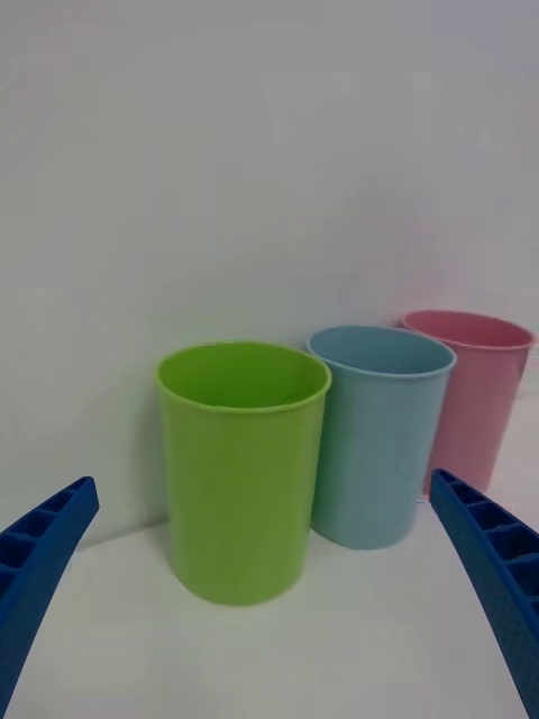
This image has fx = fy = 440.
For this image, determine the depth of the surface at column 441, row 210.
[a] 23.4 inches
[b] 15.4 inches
a
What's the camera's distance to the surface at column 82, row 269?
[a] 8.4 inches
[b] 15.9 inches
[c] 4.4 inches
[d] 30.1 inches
b
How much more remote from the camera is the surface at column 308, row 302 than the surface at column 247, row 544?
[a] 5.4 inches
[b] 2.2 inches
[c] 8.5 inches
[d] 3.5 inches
a
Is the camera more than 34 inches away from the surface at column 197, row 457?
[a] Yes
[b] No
b
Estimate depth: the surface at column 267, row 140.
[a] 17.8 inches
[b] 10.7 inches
a
